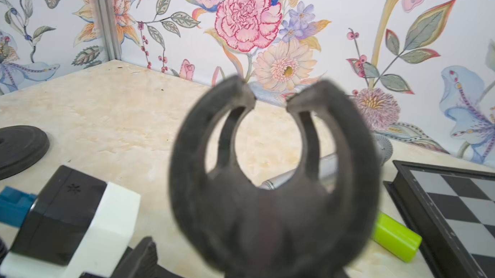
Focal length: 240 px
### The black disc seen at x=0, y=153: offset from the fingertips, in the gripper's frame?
left 31.7 centimetres / down 10.5 centimetres / forward 21.1 centimetres

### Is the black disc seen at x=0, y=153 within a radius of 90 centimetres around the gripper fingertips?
yes

